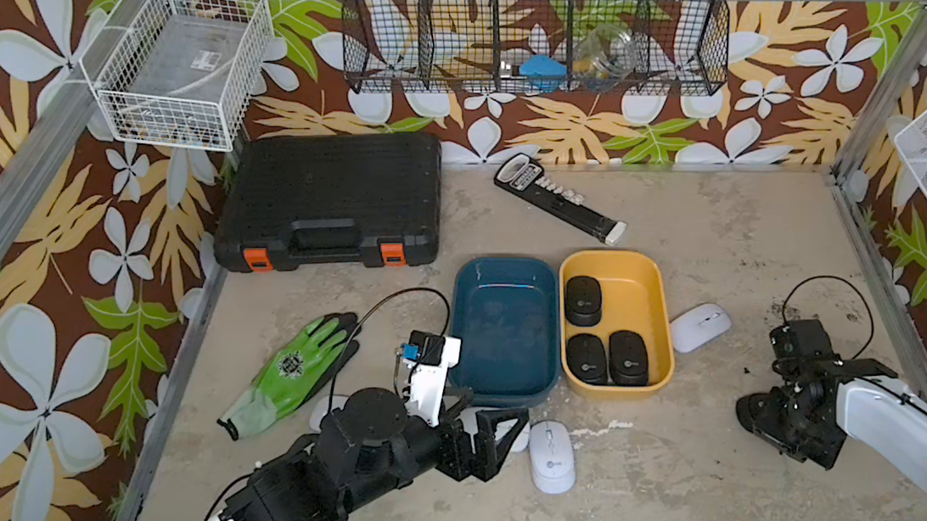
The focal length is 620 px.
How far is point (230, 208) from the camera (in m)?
1.080
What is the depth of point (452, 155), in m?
1.237
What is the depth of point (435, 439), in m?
0.630
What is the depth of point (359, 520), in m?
0.824
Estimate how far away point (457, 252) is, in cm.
109.7
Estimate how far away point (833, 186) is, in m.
1.240
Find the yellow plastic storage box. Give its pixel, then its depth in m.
(615, 338), 0.974 m
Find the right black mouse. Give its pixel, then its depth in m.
(626, 355), 0.949 m
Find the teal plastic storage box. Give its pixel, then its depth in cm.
(506, 305), 103.5 cm
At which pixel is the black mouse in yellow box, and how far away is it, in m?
(587, 360), 0.937 m
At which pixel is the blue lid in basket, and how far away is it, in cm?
(545, 71), 96.5 cm
